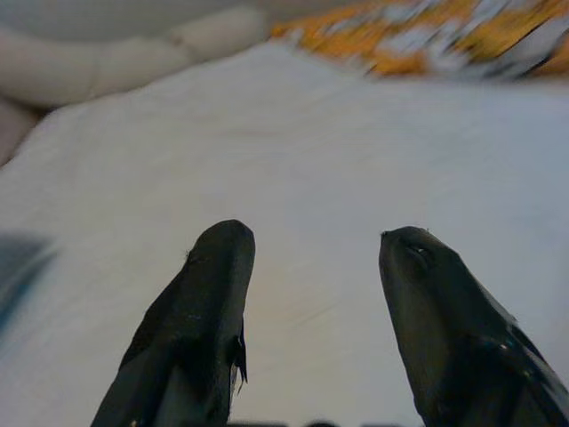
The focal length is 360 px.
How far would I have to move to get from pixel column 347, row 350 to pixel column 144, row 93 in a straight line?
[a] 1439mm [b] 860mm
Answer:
[b] 860mm
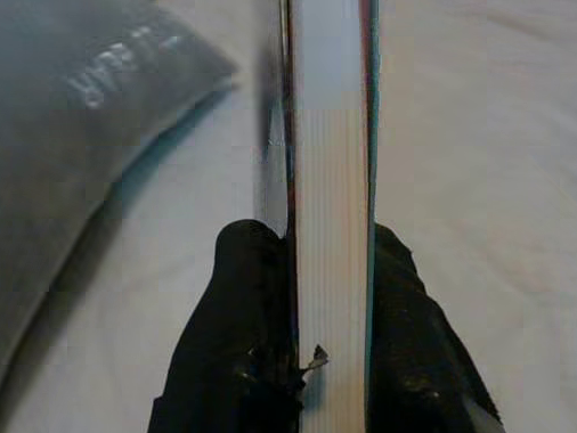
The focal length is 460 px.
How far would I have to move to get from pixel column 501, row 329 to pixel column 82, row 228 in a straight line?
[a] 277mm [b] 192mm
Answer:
[a] 277mm
